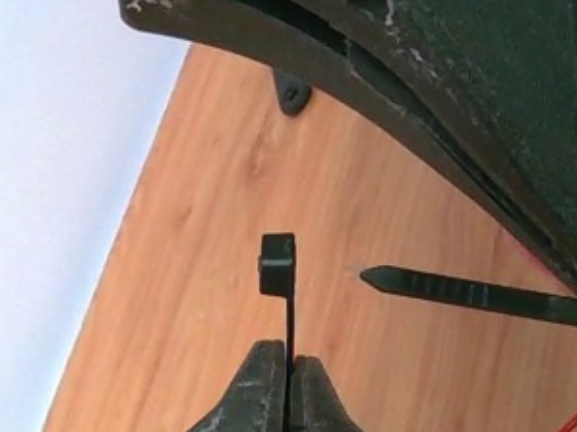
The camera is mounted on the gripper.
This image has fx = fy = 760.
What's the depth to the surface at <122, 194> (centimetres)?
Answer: 59.2 cm.
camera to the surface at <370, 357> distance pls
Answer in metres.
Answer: 0.318 m.
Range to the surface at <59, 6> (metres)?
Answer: 0.576 m.
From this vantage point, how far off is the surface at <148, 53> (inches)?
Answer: 24.4 in.
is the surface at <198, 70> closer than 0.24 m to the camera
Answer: No.
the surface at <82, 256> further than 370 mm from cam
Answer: Yes.
